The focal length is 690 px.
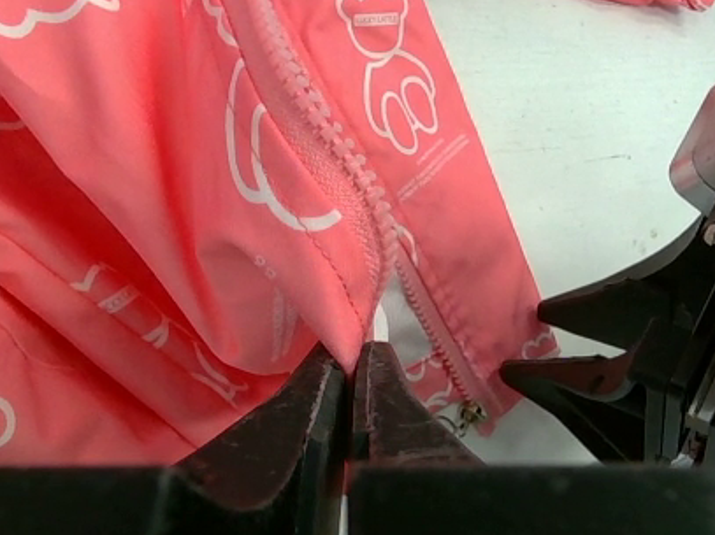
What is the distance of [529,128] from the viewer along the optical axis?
36.3cm

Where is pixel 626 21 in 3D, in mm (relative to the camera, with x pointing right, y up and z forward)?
(170, 155, 431)

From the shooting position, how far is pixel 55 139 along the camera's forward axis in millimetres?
153

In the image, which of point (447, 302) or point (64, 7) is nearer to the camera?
point (64, 7)

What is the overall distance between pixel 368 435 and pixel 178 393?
119 mm

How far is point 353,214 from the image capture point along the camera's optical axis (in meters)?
0.131

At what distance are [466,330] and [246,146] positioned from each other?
0.615 ft

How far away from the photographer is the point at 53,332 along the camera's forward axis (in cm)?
18.8

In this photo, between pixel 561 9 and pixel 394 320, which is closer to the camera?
pixel 394 320

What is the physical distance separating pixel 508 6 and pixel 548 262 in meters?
0.141

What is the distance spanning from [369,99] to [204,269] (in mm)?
145

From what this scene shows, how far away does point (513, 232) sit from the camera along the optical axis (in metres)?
0.315

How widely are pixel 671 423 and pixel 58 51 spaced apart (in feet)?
0.635

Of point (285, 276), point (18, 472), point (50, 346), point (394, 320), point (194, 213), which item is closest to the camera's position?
point (18, 472)

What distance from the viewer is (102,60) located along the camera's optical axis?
15.2cm

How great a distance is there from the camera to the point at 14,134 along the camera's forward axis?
0.595 feet

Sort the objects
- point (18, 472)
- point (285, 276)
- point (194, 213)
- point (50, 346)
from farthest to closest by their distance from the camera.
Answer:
1. point (50, 346)
2. point (194, 213)
3. point (285, 276)
4. point (18, 472)

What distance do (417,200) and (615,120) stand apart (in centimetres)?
18.5

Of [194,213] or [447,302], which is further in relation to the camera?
[447,302]

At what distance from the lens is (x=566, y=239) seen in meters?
0.365

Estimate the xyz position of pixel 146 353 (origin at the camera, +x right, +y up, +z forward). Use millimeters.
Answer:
(-58, -24, 193)

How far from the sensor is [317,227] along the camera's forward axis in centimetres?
12.8

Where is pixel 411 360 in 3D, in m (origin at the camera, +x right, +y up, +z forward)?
(0.023, -0.040, 0.293)
